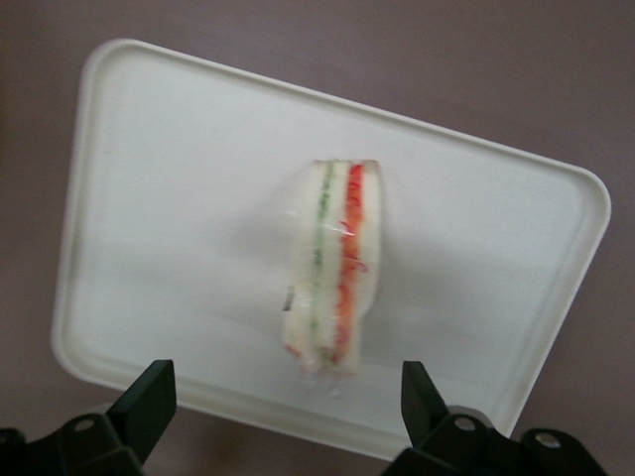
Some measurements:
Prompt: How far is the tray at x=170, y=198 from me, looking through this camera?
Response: ~289 mm.

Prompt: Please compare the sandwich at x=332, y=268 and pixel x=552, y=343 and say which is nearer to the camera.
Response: The sandwich at x=332, y=268.

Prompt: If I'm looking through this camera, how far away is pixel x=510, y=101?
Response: ~263 mm.

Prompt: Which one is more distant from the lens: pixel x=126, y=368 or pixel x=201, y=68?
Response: Pixel x=126, y=368.

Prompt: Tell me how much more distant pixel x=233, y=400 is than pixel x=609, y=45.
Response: ~73 mm.

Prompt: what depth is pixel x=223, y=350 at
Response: ~315 mm.

